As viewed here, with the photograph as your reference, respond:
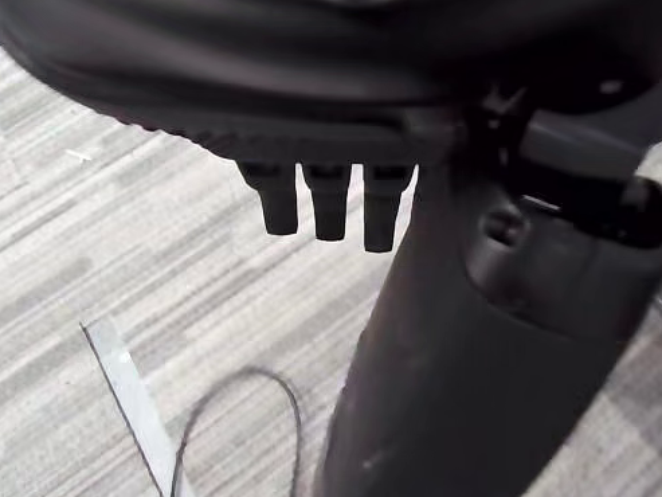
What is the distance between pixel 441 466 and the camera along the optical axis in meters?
0.101

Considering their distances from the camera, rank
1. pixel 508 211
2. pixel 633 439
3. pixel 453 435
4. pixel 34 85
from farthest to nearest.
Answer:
pixel 34 85 > pixel 633 439 > pixel 453 435 > pixel 508 211

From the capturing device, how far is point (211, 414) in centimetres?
60.3

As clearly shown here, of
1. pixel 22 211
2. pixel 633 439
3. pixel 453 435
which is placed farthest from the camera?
pixel 22 211

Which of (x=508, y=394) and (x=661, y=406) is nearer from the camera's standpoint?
(x=508, y=394)

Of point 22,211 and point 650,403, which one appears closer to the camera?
point 650,403

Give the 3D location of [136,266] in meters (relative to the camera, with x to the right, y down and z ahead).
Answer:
(-0.329, 0.032, 0.718)

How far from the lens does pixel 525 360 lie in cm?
6.7

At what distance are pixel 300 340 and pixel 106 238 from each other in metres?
0.397

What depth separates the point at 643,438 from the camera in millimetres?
539

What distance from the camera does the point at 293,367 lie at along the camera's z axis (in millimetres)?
619

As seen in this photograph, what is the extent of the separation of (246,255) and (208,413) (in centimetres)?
24.7

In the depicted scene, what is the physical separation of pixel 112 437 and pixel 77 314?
0.210 metres

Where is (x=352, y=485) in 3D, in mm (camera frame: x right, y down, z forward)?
(7, 74, 127)

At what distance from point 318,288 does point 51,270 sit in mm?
465

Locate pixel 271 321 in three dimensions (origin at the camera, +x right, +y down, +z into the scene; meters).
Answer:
(-0.092, 0.117, 0.650)

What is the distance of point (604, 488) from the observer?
1.719 ft

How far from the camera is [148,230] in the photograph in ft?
2.430

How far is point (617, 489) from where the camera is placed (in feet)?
1.712

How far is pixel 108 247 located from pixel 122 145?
210 millimetres

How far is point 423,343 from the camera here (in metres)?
0.078

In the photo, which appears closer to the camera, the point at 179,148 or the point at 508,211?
the point at 508,211

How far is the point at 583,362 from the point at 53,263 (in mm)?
853
